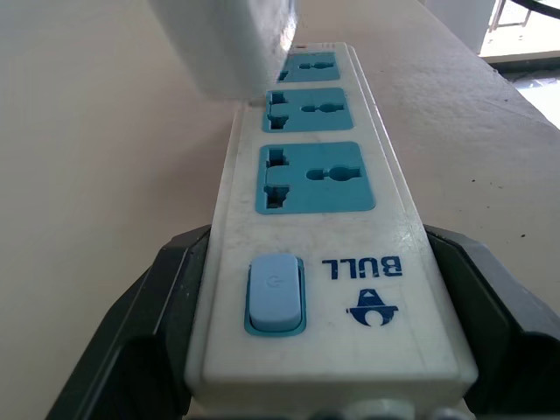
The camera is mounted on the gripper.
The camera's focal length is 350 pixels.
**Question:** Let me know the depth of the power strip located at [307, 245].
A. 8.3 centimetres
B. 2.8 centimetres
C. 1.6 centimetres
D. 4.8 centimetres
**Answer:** A. 8.3 centimetres

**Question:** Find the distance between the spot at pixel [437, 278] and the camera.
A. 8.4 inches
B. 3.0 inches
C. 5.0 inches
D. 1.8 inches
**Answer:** B. 3.0 inches

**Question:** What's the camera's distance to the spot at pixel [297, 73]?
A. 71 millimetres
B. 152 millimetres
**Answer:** B. 152 millimetres

